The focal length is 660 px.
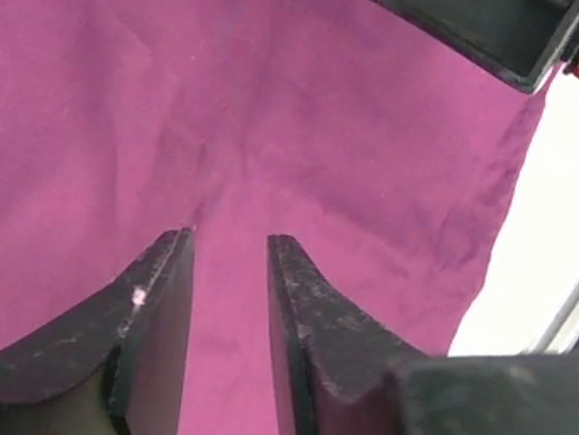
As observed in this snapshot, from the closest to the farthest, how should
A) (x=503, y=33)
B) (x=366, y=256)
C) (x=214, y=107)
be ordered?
1. (x=503, y=33)
2. (x=214, y=107)
3. (x=366, y=256)

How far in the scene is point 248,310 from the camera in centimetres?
9.6

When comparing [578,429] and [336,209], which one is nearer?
[578,429]

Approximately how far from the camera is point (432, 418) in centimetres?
3.4

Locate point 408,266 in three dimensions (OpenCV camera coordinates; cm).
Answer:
(6.3, 2.5, 35.6)

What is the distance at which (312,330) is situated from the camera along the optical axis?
0.090 metres

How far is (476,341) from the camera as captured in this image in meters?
0.418

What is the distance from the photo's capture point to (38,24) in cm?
22.2

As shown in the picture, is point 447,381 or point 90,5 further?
point 90,5

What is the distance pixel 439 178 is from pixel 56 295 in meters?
0.207

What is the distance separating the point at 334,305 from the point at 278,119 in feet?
0.659

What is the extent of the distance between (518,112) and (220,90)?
19.9 cm

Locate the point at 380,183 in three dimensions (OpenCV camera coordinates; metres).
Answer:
(0.045, -0.017, 0.333)

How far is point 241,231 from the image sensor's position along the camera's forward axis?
291 mm

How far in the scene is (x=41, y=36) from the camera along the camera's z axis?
8.82 inches

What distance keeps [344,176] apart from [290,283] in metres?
0.215

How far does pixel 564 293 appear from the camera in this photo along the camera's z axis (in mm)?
470

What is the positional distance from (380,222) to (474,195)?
71mm

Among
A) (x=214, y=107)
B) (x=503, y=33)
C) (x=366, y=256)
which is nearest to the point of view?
(x=503, y=33)

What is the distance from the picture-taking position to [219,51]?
0.266m

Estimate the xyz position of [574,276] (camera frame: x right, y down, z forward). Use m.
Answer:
(0.197, 0.040, 0.473)

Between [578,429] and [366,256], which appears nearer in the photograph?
[578,429]

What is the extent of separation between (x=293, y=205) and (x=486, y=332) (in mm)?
185
